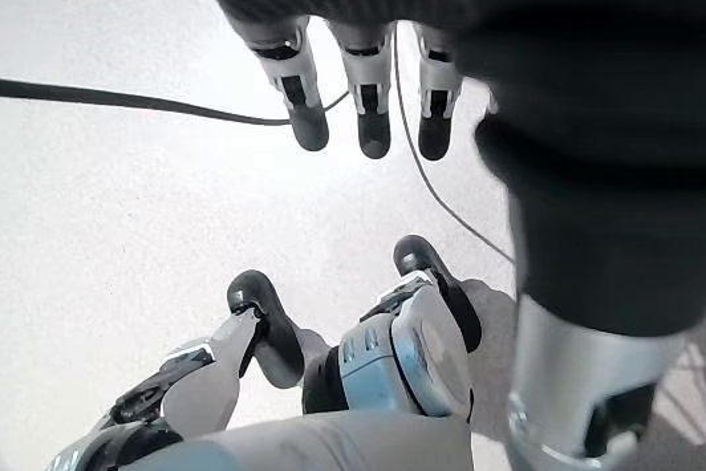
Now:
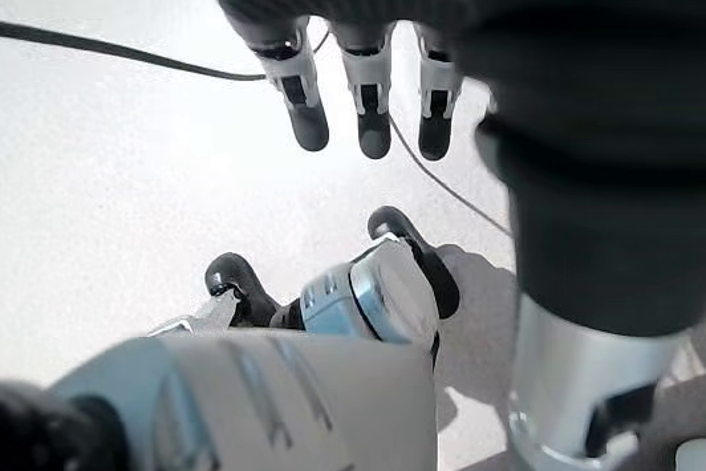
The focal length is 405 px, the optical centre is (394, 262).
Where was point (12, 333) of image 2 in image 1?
[30, 332]
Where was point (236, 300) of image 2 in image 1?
[256, 319]
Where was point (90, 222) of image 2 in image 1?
[118, 229]
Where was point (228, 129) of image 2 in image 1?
[262, 148]
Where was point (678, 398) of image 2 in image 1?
[702, 456]
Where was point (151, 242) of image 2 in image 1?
[176, 253]
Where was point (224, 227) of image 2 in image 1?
[249, 244]
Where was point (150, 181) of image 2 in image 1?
[180, 193]
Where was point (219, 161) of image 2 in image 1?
[250, 178]
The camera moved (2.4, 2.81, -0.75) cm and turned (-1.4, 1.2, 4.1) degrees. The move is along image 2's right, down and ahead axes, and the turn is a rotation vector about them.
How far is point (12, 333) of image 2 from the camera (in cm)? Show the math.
In image 1: (30, 332)
Lens distortion: too large to triangulate
Depth by eye ≈ 74.9 cm
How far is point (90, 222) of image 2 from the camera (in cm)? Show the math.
In image 1: (118, 229)
Lens distortion: too large to triangulate
Depth by eye ≈ 69.1 cm
